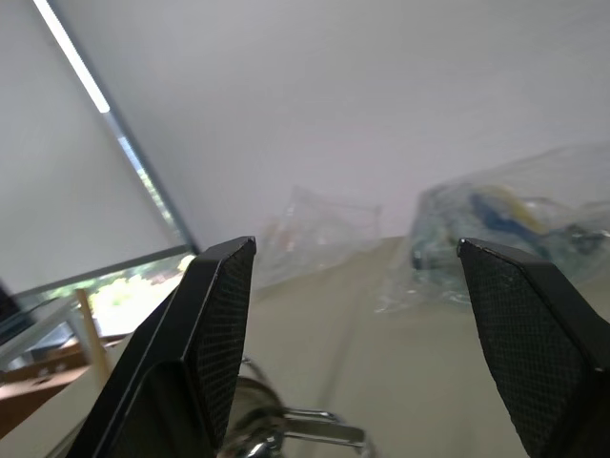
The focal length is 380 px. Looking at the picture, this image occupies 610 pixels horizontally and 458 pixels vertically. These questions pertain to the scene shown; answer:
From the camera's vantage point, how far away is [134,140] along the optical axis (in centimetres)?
90.4

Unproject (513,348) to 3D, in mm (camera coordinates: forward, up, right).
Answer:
(75, -24, 43)

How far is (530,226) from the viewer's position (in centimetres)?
37.3

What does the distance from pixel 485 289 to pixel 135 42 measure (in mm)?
933

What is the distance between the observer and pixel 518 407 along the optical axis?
7.3 cm

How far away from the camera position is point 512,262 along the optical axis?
0.250 feet

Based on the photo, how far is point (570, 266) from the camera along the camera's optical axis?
36.3 centimetres

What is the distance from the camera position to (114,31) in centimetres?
82.1

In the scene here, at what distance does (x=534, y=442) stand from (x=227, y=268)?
66 mm

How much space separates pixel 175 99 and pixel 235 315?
0.849 meters

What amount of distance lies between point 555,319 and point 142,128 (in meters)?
0.954

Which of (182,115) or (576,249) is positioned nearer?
(576,249)

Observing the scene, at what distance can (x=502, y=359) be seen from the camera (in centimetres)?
7.9

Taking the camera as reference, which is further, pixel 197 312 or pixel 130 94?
pixel 130 94

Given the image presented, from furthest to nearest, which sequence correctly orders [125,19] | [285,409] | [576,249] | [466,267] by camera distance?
[125,19], [576,249], [285,409], [466,267]

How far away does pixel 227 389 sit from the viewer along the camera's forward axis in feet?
0.236

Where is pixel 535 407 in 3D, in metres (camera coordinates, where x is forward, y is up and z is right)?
(0.068, -0.033, 0.043)

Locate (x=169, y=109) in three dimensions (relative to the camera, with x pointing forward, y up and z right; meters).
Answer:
(0.842, 0.268, -0.294)

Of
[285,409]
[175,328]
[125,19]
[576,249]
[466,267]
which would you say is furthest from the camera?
[125,19]

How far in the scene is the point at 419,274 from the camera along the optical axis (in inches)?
16.65

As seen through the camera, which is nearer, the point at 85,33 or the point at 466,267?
the point at 466,267

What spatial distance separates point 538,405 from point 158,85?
0.913 m
